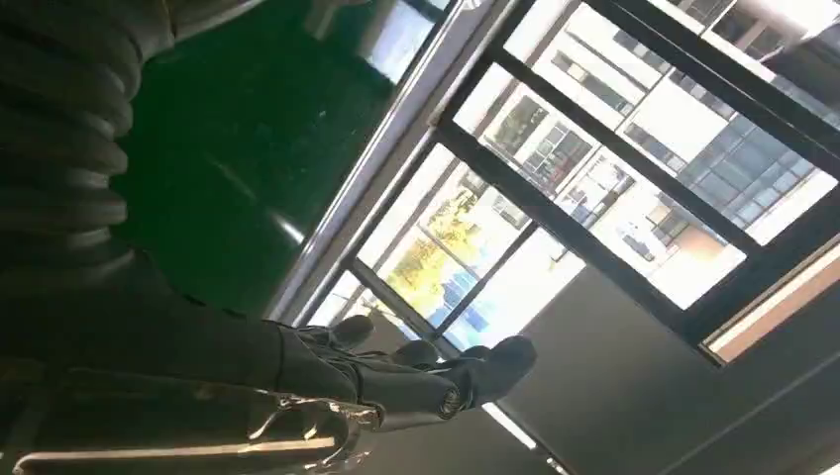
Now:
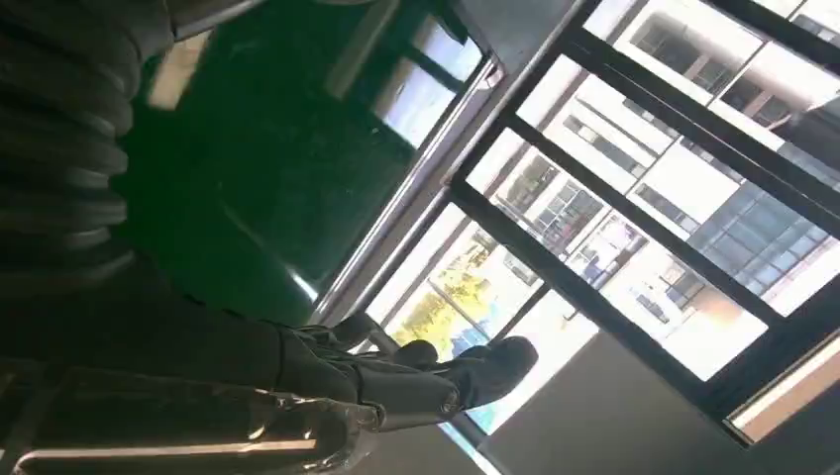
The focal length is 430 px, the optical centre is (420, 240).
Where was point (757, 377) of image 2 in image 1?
[733, 307]
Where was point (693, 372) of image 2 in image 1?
[674, 302]
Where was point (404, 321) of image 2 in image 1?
[395, 267]
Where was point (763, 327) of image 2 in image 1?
[742, 256]
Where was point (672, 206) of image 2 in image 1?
[659, 145]
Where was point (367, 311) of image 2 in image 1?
[358, 255]
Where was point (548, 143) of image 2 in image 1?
[537, 80]
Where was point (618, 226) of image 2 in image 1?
[606, 167]
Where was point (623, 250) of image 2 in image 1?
[611, 191]
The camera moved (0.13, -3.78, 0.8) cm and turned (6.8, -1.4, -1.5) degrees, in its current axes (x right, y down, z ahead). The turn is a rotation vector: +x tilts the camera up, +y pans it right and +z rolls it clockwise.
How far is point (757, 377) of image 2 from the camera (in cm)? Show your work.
In image 1: (733, 307)
Lens distortion: small
Without the rotation = (733, 307) rotated by (-6.8, 1.4, 1.5) degrees = (756, 371)
Disparity in y = 371 - 377 = -6 px, too small to triangulate
Estimated depth: about 240.7 cm
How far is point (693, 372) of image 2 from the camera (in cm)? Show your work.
In image 1: (674, 302)
Lens distortion: small
Without the rotation = (674, 302) rotated by (-6.8, 1.4, 1.5) degrees = (693, 364)
Disparity in y = 364 - 372 = -8 px, too small to triangulate
Estimated depth: about 258.9 cm
